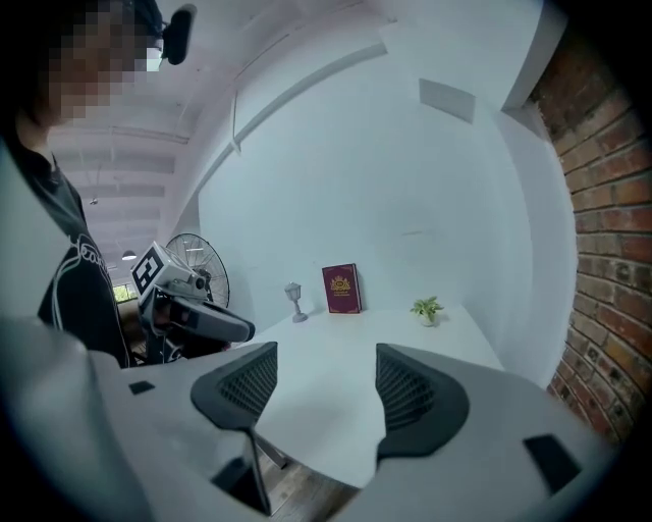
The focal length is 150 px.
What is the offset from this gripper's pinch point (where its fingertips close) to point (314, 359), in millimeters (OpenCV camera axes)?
(-27, 223, 296)

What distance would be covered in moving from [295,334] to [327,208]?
0.574m

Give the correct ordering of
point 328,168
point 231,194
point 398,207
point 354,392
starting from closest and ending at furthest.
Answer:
point 354,392 < point 398,207 < point 328,168 < point 231,194

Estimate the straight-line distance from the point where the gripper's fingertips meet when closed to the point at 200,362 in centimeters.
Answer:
7.6

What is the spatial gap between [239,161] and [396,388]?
4.824ft

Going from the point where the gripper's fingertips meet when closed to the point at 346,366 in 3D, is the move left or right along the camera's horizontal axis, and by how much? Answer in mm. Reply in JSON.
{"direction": "right", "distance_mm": 60}

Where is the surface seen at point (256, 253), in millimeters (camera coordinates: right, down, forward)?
(-477, -72, 995)

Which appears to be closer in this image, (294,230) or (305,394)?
(305,394)

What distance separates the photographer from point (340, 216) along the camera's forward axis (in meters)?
0.678

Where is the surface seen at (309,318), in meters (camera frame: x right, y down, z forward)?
(-0.081, 0.263, 0.714)

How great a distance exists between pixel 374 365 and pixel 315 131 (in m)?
1.036

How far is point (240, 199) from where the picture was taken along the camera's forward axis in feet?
3.352

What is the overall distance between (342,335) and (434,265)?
0.432m

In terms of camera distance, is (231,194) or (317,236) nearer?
(317,236)

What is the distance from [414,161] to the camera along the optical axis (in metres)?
0.495

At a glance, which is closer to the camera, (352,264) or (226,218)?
(352,264)

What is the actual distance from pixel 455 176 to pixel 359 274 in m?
0.561

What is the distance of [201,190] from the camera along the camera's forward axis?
4.620ft

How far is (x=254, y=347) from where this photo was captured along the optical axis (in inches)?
3.80

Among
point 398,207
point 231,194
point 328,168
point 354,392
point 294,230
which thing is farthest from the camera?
point 231,194

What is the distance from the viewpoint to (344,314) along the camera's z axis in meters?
0.684

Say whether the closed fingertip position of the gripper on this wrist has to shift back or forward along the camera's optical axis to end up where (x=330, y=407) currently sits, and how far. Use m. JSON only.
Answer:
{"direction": "forward", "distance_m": 0.127}

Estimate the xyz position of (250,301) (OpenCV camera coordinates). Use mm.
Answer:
(-593, 292, 1113)

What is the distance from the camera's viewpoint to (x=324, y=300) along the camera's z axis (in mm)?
781

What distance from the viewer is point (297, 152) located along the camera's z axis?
738 mm

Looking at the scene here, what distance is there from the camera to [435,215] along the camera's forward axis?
49.2 cm

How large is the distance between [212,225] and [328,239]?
4.293 ft
